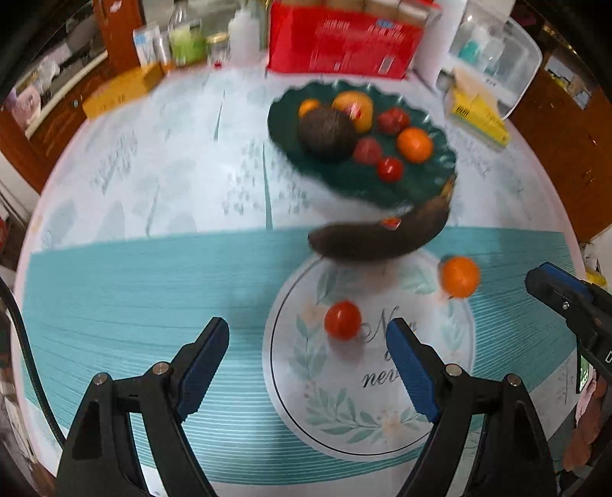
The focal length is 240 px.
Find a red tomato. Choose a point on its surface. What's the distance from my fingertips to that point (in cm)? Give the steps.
Where the fingertips would meet: at (304, 320), depth: about 13.1 cm
Red tomato: at (343, 318), depth: about 16.1 cm
Ahead = object depth - fingertip depth = 16.1 - 13.1 = 3.0 cm
Right of the fingertips: about 2.8 cm
Down from the fingertips: about 0.7 cm
Straight-line distance = sqrt(ahead^2 + right^2 + down^2) = sqrt(3.0^2 + 2.8^2 + 0.7^2) = 4.2 cm
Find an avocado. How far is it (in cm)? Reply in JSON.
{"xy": [326, 132], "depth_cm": 19.2}
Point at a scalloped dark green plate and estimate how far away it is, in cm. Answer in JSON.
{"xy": [349, 178], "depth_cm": 22.7}
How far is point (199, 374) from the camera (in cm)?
7.7
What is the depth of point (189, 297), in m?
0.180
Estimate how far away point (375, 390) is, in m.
0.162
